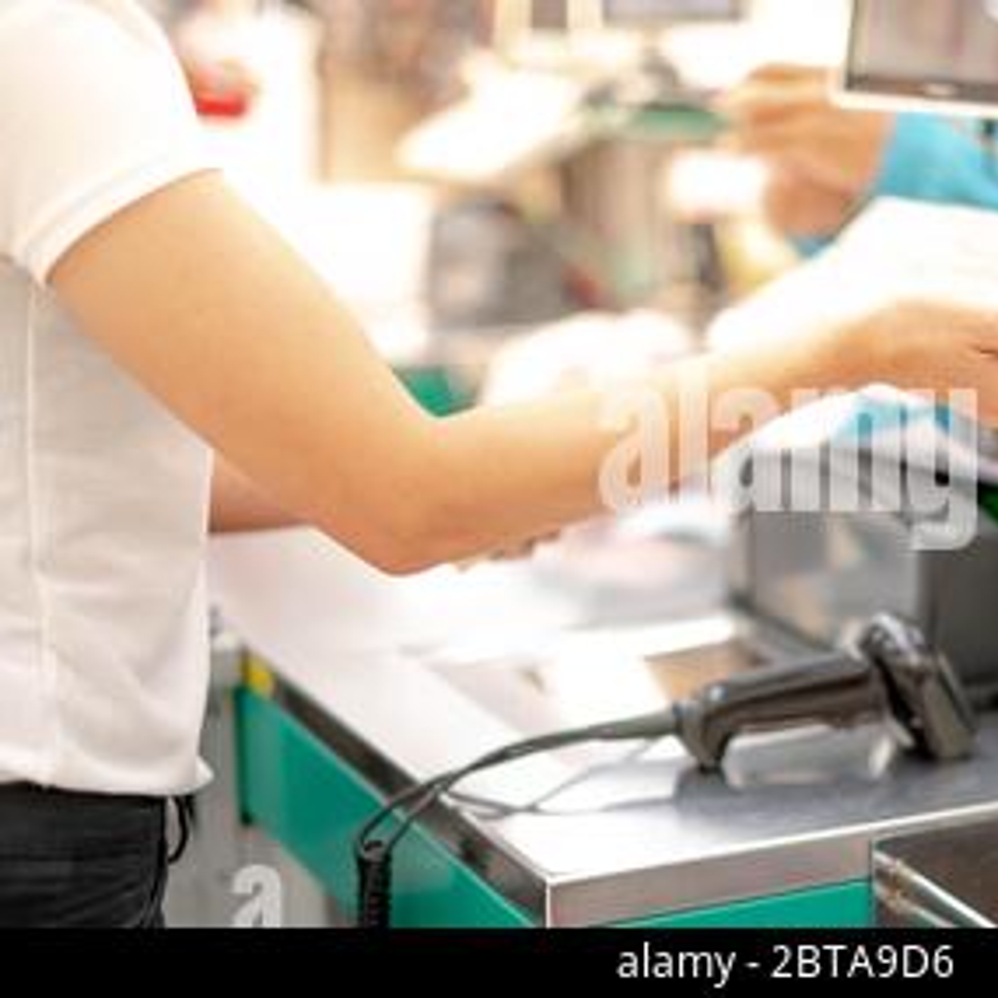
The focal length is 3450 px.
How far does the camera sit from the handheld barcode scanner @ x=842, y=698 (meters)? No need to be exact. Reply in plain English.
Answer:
1.9 metres or so.
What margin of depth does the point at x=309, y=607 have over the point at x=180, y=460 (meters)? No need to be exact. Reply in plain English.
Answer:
Approximately 0.6 metres.
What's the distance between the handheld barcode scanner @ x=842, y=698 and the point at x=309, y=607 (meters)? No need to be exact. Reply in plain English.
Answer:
Best guess: 0.4 metres.
